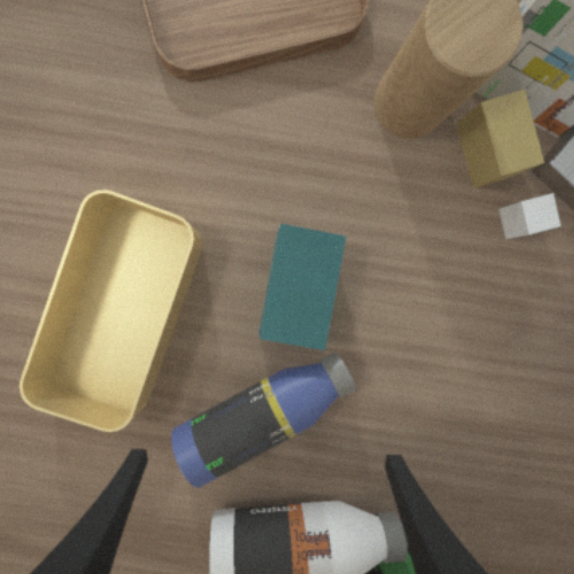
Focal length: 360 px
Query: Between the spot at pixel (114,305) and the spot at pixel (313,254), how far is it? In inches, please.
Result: Roughly 5.9 inches
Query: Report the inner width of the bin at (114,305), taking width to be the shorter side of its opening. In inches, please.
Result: Roughly 2.8 inches
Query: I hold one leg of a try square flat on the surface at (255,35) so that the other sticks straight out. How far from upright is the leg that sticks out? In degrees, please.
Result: Roughly 0 degrees
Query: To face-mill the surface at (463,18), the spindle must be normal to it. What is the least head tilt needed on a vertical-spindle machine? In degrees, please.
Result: Roughly 0 degrees
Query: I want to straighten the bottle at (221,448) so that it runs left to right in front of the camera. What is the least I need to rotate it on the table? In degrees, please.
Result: Roughly 28 degrees
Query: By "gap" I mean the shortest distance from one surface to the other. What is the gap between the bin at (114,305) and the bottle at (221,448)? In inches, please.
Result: Roughly 1.1 inches
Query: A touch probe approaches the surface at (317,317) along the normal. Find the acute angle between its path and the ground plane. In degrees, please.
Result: Roughly 90 degrees
